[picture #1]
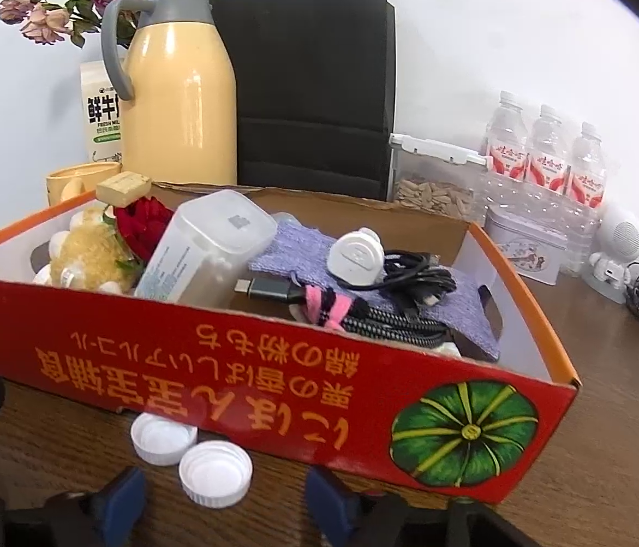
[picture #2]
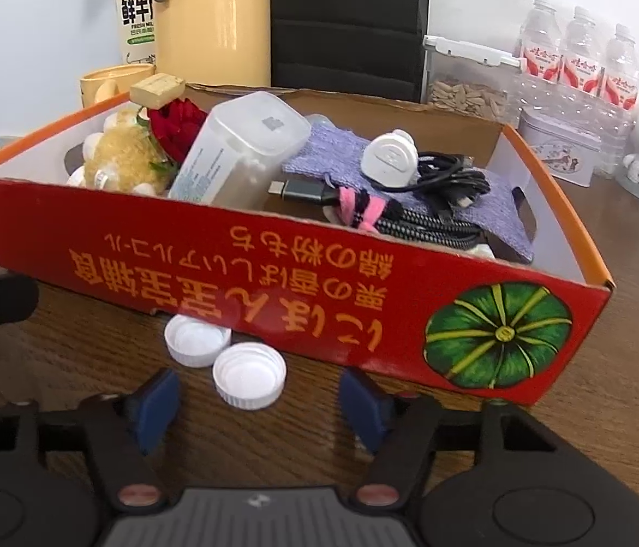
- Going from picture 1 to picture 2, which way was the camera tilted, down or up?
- Down.
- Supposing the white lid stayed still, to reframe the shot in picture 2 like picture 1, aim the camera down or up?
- Up.
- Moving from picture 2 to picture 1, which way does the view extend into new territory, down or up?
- Up.
